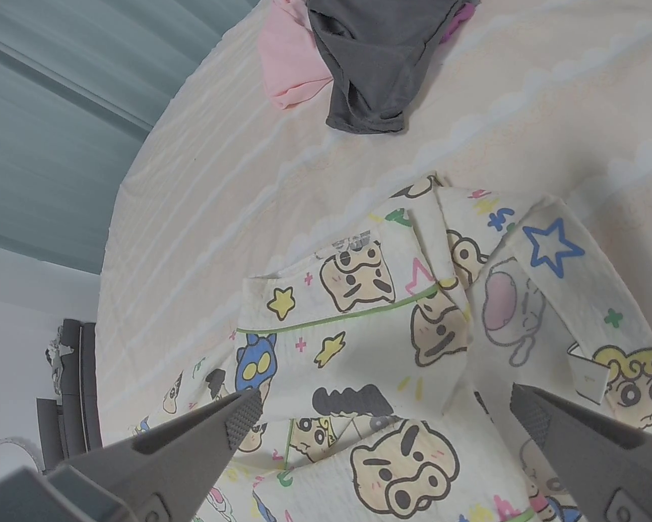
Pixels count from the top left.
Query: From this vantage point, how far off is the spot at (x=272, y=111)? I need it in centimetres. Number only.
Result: 29.0
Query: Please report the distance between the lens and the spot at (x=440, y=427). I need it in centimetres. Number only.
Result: 9.1
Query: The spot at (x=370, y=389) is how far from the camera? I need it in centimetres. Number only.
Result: 11.2
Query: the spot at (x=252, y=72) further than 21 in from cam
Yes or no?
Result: No.
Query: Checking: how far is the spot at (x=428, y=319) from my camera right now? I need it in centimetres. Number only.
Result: 11.3
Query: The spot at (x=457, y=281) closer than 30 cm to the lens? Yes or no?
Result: Yes.
